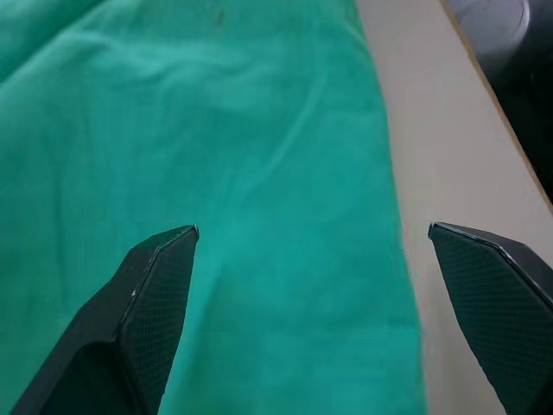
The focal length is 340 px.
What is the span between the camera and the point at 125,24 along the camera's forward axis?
16.4 cm

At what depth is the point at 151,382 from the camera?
0.219ft

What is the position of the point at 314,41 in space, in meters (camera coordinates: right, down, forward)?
(0.019, -0.084, 0.171)

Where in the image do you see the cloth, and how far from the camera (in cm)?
(260,156), 14.1 cm

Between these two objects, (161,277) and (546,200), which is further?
(546,200)

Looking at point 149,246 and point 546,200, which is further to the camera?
point 546,200

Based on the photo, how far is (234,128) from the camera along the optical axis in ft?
0.480

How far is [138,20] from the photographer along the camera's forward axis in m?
0.168

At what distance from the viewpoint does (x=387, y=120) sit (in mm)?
157

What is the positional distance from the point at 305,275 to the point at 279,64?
0.332 ft

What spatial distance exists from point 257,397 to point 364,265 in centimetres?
5.8

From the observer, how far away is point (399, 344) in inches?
4.52

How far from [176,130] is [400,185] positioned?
0.097m

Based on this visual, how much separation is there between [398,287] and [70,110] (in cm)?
15.1

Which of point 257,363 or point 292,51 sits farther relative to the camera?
point 292,51

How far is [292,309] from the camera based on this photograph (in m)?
0.118

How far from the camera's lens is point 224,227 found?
0.427 ft

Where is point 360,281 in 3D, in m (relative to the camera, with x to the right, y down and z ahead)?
(0.031, 0.027, 0.125)
